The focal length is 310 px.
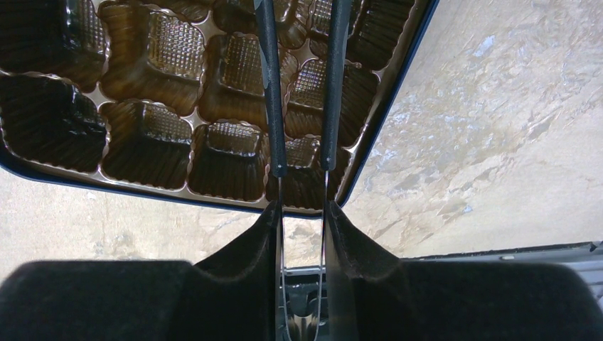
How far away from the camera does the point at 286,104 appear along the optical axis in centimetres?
19.7

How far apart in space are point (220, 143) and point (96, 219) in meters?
0.123

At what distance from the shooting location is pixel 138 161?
0.577 feet

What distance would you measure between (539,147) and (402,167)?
0.403 ft

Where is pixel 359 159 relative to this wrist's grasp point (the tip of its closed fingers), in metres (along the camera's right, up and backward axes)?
(0.031, 0.024, -0.025)

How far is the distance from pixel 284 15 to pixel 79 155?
0.136 metres

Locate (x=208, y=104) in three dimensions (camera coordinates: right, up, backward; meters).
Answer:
(-0.051, 0.037, -0.159)

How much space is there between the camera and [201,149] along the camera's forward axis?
0.187m

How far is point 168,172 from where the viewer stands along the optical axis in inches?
6.97

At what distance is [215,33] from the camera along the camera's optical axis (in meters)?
0.129

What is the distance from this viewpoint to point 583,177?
29.2cm

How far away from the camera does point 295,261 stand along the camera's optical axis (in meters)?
0.297

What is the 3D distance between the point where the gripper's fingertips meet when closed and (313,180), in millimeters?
67

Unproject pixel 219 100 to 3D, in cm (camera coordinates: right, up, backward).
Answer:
(-4.9, 4.2, -17.3)

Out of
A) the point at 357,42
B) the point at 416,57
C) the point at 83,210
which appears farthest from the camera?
the point at 83,210

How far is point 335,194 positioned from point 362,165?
0.087ft

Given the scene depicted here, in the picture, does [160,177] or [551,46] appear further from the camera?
[551,46]

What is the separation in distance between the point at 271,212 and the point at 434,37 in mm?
162

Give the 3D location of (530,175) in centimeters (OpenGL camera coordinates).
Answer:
(20.4, 0.1, -27.9)

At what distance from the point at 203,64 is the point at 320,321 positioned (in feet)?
0.993

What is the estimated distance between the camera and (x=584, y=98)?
241 mm

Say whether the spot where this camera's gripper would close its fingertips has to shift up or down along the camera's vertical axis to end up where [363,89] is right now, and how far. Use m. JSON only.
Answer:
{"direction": "up", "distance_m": 0.063}

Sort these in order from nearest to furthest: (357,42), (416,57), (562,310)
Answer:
(562,310)
(357,42)
(416,57)

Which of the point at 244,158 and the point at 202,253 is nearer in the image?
the point at 244,158

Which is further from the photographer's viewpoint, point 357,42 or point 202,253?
point 202,253

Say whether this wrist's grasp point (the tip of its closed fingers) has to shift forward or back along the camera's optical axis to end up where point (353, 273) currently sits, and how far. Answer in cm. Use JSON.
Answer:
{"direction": "back", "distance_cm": 8.5}

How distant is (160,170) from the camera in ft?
0.583
